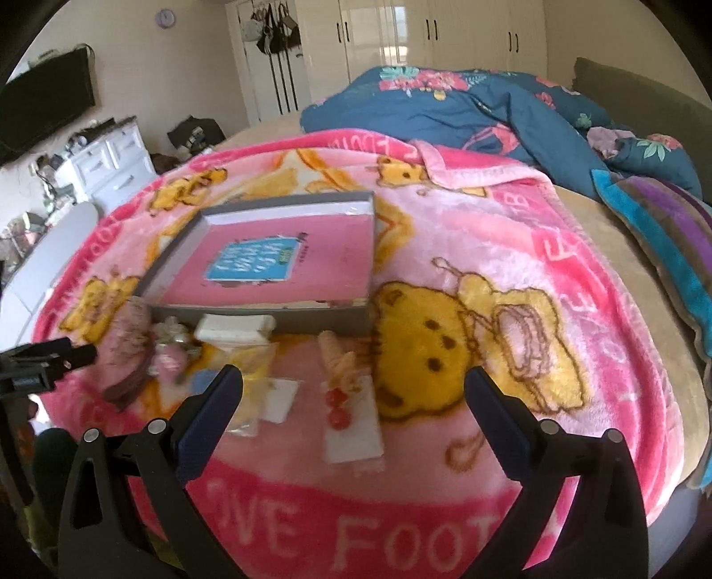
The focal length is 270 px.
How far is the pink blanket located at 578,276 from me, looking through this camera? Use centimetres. It's roughly 26.2 cm from the lens.
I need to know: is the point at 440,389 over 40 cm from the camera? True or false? false
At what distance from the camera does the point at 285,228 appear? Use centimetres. That's 39.6 cm.
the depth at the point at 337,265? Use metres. Close to 0.324 m.
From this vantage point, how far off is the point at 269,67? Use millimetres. Maybe 2304 mm.
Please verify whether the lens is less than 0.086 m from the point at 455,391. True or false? false
